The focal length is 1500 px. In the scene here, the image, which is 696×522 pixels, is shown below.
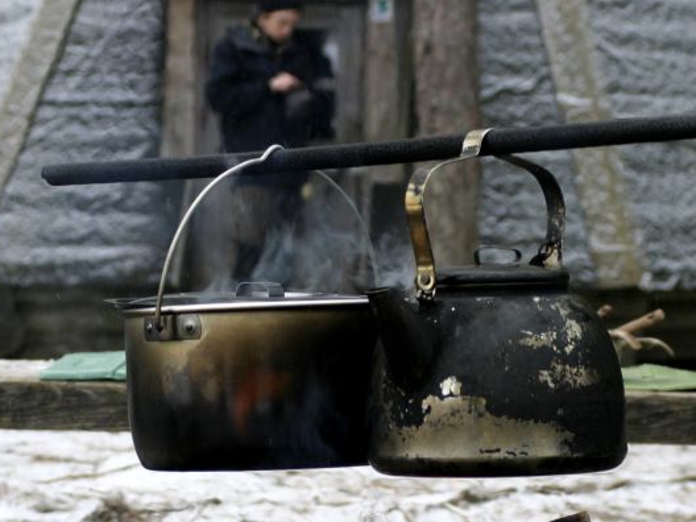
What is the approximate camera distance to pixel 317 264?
7700 millimetres

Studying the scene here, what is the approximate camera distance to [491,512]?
5.09 meters

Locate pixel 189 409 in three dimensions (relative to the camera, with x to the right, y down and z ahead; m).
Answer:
(-0.24, 0.22, 2.24)

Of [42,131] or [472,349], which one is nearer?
[472,349]

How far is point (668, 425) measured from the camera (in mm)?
3775

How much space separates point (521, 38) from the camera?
7.95 metres

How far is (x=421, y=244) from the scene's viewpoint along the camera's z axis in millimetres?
2142

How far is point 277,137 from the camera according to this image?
6.80 m

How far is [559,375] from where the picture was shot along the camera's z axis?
2125 millimetres

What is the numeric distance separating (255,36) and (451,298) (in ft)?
15.3

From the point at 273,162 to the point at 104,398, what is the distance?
1.69 m

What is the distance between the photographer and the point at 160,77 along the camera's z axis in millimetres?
8121

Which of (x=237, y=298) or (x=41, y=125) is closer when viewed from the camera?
(x=237, y=298)

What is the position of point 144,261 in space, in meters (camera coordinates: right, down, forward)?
(-1.07, 0.00, 7.91)

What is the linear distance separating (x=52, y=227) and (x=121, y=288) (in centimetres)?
49

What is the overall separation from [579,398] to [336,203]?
18.7ft

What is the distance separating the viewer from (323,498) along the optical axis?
17.3 feet

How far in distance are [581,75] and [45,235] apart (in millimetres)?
2938

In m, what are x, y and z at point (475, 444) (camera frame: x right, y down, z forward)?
(0.18, 0.26, 2.11)

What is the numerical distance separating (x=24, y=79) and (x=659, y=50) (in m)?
3.44

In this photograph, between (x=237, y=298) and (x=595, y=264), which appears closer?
(x=237, y=298)
